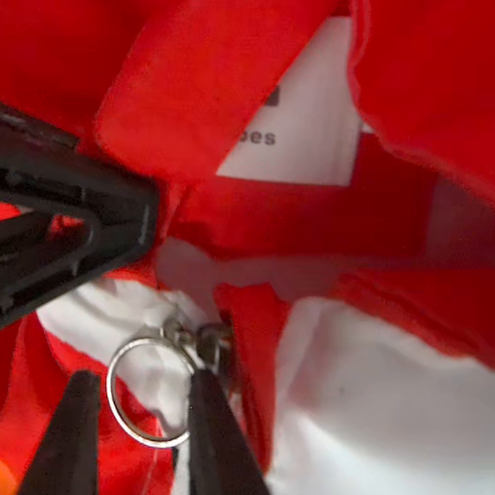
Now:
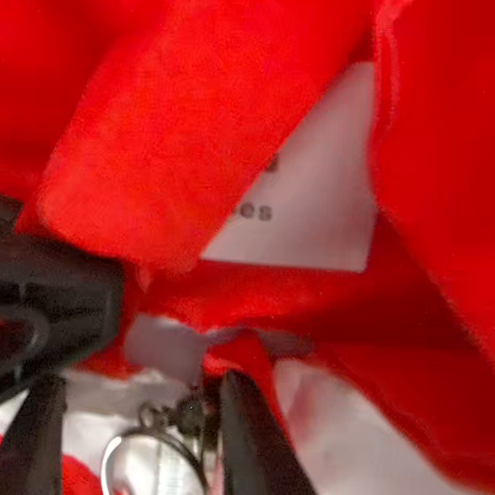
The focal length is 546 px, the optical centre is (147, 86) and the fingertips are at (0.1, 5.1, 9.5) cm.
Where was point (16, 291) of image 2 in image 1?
[79, 196]
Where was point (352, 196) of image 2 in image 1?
[337, 123]
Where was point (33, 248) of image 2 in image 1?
[91, 164]
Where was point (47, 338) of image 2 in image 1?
[99, 241]
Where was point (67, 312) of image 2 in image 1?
[114, 221]
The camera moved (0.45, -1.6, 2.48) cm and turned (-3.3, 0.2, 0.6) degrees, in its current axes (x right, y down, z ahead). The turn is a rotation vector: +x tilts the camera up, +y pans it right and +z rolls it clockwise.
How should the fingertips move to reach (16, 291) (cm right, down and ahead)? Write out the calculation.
Same point in image 1: (79, 196)
Lens distortion: small
Without the rotation = (79, 196) rotated by (3.3, -0.2, -0.6) degrees = (79, 164)
Shift in y = 164 − 291 = -127 px
Pixels from centre = 164 − 86 = 78 px
Depth = (focal length × move down − pixels from centre × move ahead) / shift = (546 × (-1.6) − 78 × 2.48) / (-127) = (-873.6 − 193.44) / (-127) = -1067.04 / (-127) = 8.4 cm
Right of the camera ≈ -2.0 cm
Down from the camera ≈ 3.0 cm
From the fingertips = (right, down, depth) − fingertips = (-2.0, 3.0, 8.4) − (0.1, 5.1, 9.5) = (-2.1, -2.1, -1.1) cm
Would closing now pinch that exact spot? no
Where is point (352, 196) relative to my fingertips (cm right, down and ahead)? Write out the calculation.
Same point in image 1: (337, 123)
Lens distortion: small
Without the rotation = (337, 123) rotated by (3.3, -0.2, -0.6) degrees = (335, 89)
Shift in y = 89 − 196 = -107 px
Pixels from centre = 89 − 86 = 3 px
Depth = (focal length × move down − pixels from centre × move ahead) / shift = (546 × (-1.6) − 3 × 2.48) / (-107) = (-873.6 − 7.44) / (-107) = -881.04 / (-107) = 8.2 cm
Right of the camera = (x − centre x) × depth / focal length = (352 − 147) × 8.2 / 546 = 3.1 cm
Down from the camera = (y − centre y) × depth / focal length = (196 − 86) × 8.2 / 546 = 1.7 cm
From the fingertips = (right, down, depth) − fingertips = (3.1, 1.7, 8.2) − (0.1, 5.1, 9.5) = (3.0, -3.4, -1.3) cm
Would closing now pinch that exact spot? no
